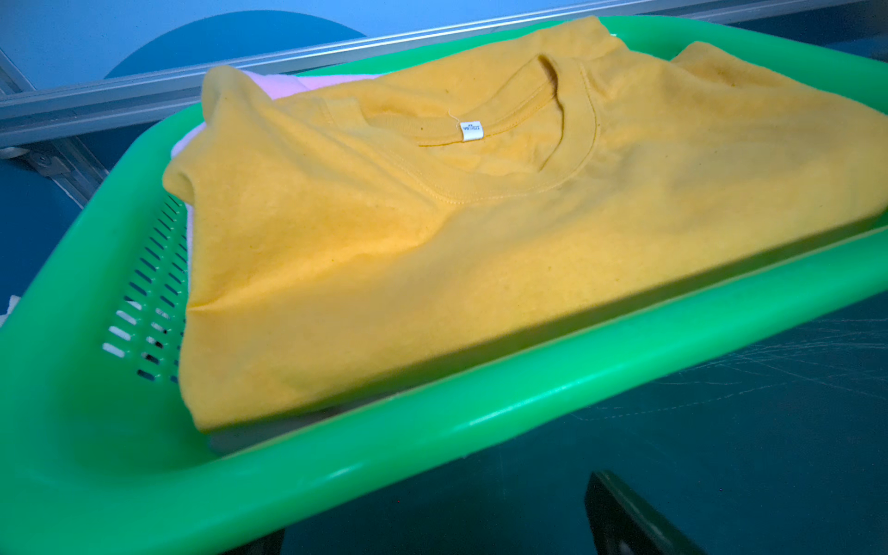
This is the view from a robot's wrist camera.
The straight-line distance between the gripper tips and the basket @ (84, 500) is 8 centimetres.
